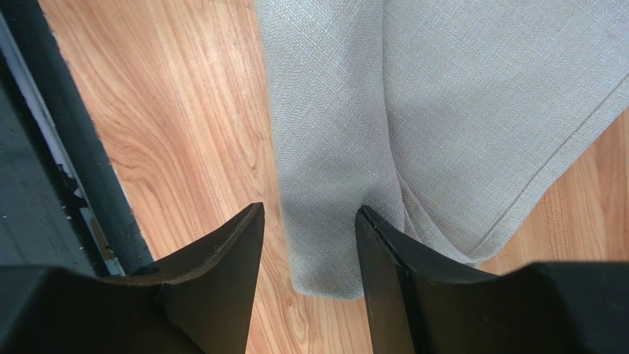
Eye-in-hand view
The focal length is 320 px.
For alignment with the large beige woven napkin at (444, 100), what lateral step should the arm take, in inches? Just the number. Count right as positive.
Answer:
+3
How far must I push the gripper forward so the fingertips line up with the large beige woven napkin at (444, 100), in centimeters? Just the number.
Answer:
5
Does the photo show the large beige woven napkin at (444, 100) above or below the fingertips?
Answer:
above
